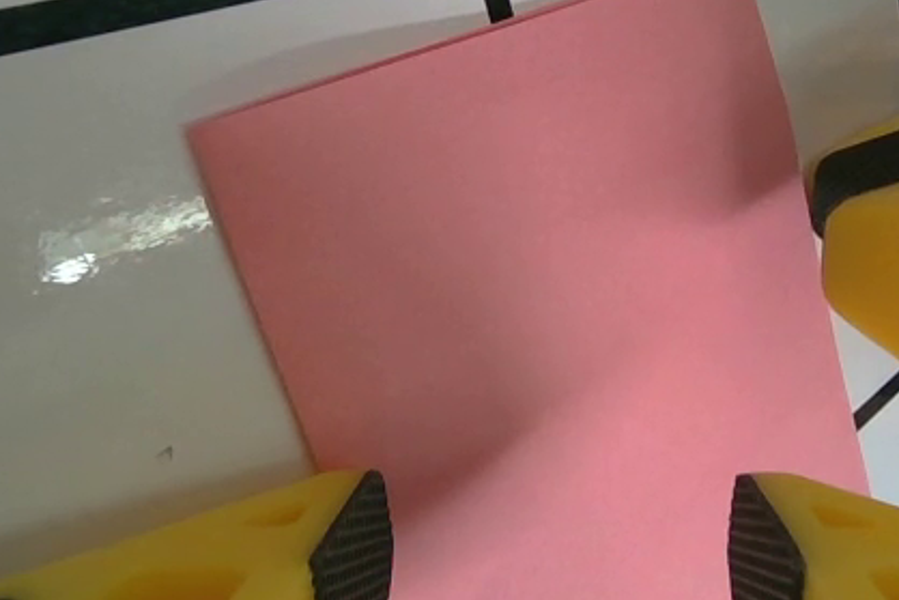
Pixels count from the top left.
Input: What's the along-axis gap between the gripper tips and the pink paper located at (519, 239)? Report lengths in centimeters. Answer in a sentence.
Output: Along the gripper's pointing direction, the pink paper located at (519, 239) lies ahead of the fingertips by 2.9 cm.
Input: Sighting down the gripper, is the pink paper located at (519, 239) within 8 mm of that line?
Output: no
